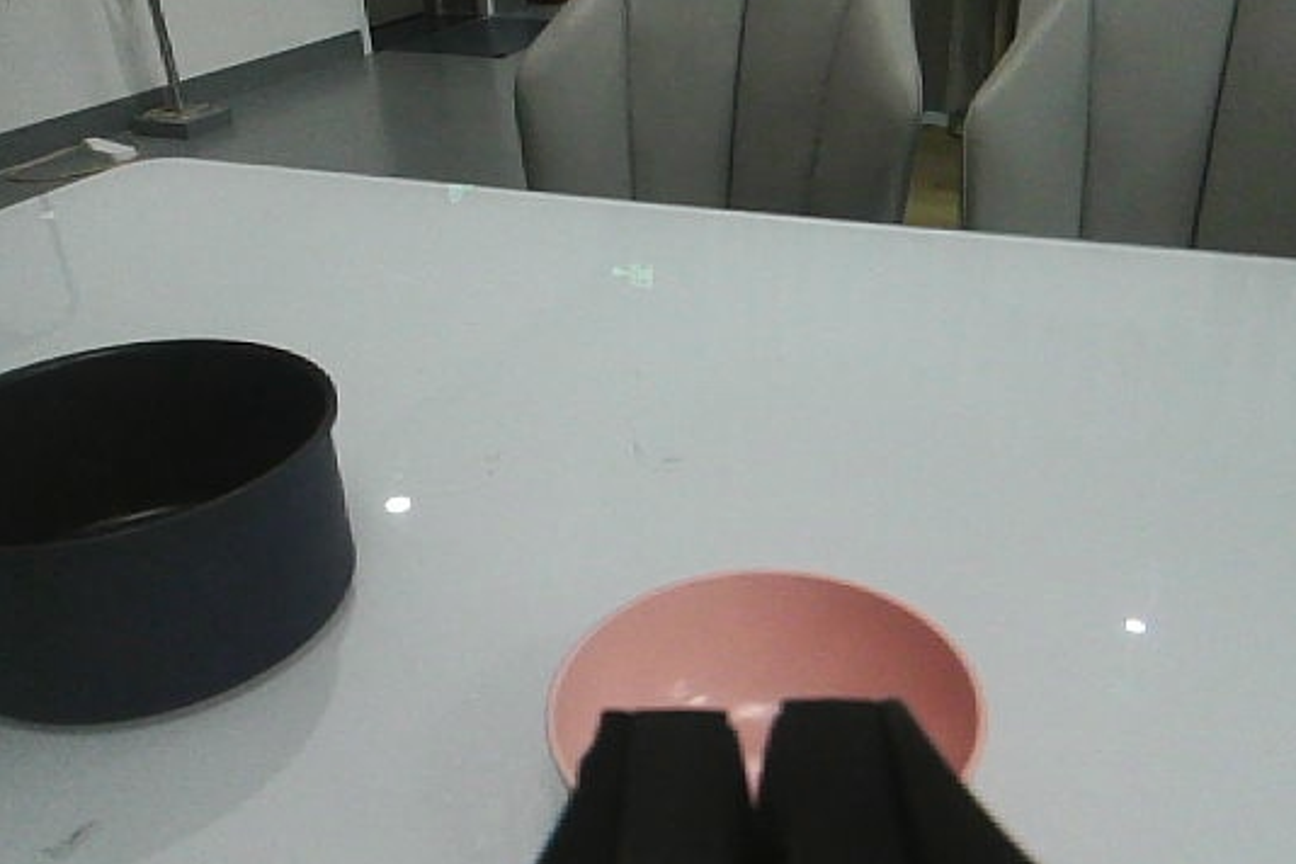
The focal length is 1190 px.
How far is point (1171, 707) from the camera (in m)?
0.45
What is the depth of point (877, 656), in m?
0.41
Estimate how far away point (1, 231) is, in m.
0.94
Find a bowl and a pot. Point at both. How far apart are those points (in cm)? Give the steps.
Bowl: pixel (746, 641), depth ≈ 42.3 cm
Pot: pixel (154, 523), depth ≈ 40.6 cm
Gap in the image plane ≈ 20.5 cm
Depth gap = 42.3 - 40.6 = 1.7 cm
Distance = sqrt(gap in the image plane^2 + depth gap^2) = sqrt(20.5^2 + 1.7^2) = 20.6 cm
